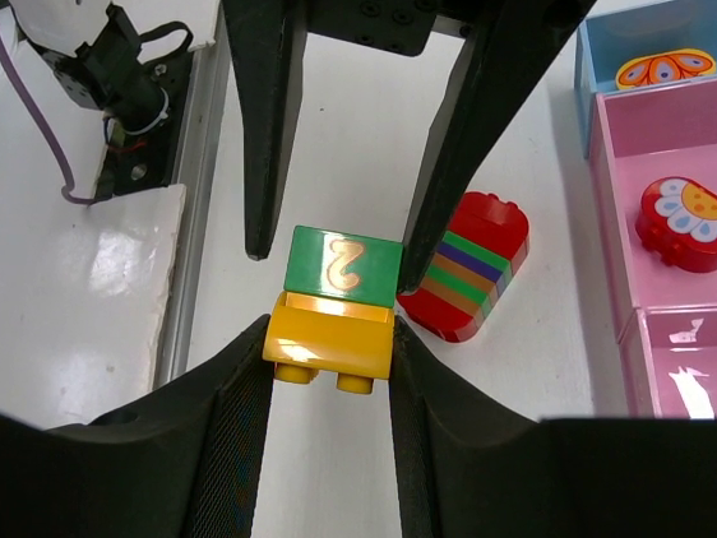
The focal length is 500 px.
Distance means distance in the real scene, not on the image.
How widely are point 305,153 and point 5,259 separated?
1.247 feet

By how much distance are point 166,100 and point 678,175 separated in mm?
511

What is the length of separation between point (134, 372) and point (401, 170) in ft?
0.983

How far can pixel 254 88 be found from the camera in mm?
118

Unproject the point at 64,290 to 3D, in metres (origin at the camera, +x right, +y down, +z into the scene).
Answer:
(-0.308, 0.022, 0.516)

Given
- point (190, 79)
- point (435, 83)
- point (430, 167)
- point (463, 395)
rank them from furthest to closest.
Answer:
point (190, 79)
point (435, 83)
point (430, 167)
point (463, 395)

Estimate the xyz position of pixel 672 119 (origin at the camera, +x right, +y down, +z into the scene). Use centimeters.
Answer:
(21.5, -10.3, 34.1)

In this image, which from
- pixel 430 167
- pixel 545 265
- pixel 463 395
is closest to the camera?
pixel 463 395

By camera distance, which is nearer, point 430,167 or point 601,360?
point 430,167

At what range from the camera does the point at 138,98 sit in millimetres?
526

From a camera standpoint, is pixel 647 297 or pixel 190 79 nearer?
pixel 647 297

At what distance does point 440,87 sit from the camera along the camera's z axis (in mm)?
469

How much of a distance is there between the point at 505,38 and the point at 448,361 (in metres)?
0.283

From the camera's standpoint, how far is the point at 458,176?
127mm

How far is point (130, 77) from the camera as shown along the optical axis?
1.665 ft

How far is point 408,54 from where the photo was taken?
16.7 centimetres

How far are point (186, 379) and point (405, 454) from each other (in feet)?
0.145

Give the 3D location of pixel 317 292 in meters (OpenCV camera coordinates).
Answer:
(-0.011, 0.007, 0.138)

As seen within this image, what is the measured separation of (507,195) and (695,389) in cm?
18.7

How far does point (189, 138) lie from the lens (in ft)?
1.823

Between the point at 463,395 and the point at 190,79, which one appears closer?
the point at 463,395

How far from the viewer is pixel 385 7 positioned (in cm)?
14.8

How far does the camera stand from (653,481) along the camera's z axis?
32 mm
